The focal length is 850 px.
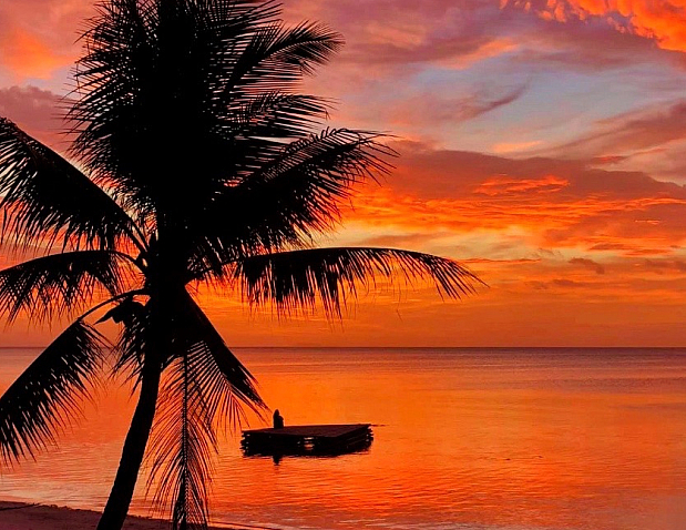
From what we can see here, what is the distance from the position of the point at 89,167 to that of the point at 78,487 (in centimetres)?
2398

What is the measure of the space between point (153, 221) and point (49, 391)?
228 centimetres

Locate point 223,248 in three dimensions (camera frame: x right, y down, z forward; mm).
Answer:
(-1318, -176, 9273)

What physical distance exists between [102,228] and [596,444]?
4617 centimetres

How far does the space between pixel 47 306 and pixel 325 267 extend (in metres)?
3.14

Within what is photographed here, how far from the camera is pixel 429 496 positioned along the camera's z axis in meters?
31.1

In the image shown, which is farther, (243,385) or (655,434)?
(655,434)

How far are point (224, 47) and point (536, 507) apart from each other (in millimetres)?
24399

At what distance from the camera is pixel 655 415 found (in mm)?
71270

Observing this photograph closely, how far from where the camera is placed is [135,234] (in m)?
9.44

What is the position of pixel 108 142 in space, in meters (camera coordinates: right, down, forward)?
(-2.65, -1.38, 9.46)

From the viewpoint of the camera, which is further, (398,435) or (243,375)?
(398,435)

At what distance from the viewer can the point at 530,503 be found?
99.5ft

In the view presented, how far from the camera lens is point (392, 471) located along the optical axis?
37324 mm

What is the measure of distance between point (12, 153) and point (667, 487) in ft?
106

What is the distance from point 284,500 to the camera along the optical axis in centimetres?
2916

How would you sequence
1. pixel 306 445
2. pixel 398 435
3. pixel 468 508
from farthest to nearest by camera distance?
pixel 398 435 > pixel 306 445 > pixel 468 508

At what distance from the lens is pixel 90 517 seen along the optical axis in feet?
72.6

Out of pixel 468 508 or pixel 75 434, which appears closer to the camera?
pixel 468 508

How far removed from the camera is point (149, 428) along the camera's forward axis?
30.8 ft

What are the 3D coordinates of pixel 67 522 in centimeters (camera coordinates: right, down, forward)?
(-717, 670, 2114)

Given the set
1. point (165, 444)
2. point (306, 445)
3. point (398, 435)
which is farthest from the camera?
point (398, 435)

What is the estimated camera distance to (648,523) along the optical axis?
89.4ft
